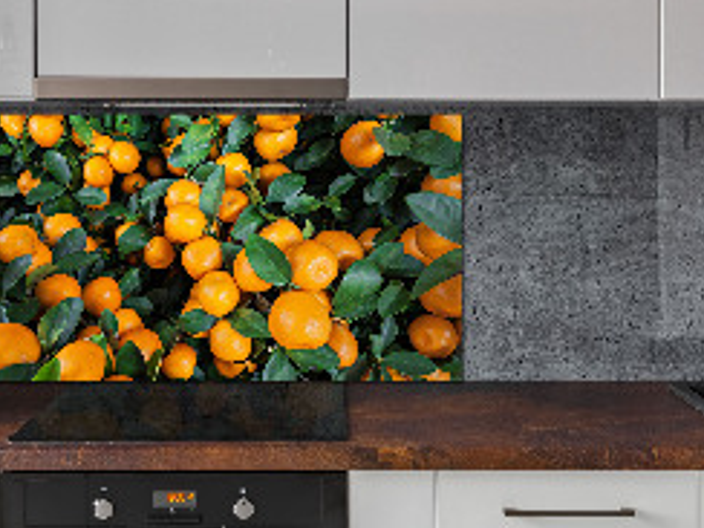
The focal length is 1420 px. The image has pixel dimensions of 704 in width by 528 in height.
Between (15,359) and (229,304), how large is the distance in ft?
1.33

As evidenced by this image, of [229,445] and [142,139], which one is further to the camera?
[142,139]

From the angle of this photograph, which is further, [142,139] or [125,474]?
[142,139]

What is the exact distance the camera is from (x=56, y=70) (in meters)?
2.21

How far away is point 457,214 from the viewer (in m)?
2.58

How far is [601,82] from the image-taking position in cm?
221

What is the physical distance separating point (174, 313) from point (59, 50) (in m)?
0.59

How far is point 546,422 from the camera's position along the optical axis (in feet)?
7.01

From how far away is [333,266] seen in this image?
8.45 feet

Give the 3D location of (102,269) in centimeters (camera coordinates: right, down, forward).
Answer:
(-46, 1, 260)

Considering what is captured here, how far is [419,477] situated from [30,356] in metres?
0.94

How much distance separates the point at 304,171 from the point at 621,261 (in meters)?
0.60

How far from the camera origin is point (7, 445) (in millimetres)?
1947

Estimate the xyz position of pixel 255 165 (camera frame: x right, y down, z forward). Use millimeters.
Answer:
(-177, -179, 2592)

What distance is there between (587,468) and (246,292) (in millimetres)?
865

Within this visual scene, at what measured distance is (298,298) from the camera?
2.57 meters

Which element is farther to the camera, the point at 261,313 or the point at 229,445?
the point at 261,313

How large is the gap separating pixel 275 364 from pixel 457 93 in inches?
26.1

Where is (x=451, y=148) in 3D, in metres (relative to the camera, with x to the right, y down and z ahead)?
(0.18, -0.21, 2.57)

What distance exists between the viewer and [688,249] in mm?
2595

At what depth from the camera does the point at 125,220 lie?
2.60 metres
